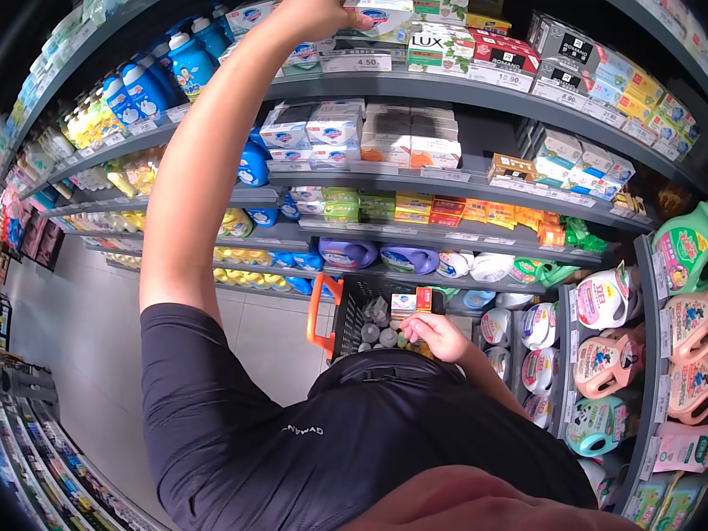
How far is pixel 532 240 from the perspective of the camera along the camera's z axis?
28.89 inches

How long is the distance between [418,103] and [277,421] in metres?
0.656

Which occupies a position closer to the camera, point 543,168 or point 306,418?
point 306,418

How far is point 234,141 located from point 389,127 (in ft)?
1.295

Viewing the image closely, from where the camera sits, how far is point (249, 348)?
1.610 m

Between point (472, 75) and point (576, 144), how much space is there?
1.067 ft

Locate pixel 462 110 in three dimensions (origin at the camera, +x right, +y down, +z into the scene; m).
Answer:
(0.277, -0.398, 0.577)

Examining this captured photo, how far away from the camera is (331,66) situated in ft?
1.026

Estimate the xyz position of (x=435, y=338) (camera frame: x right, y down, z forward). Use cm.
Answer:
(13.9, 12.4, 44.0)

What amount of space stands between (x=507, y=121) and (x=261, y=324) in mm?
1660

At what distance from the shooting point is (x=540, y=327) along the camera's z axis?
2.850 ft

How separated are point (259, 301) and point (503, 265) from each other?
4.761 ft

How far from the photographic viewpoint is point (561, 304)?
2.285 feet

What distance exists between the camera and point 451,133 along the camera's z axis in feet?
1.630

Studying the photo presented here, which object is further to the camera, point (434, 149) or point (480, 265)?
point (480, 265)

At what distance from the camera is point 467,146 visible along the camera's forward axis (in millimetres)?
552

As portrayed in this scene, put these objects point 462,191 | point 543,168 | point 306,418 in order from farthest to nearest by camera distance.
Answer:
1. point 462,191
2. point 543,168
3. point 306,418

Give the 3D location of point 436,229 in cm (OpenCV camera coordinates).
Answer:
(24.0, -10.4, 76.3)

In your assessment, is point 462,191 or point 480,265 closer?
point 462,191

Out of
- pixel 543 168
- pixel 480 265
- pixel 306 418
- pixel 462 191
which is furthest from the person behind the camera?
pixel 480 265

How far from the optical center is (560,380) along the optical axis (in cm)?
63.9

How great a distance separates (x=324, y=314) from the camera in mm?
1593

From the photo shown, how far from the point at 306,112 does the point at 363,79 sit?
0.630 feet
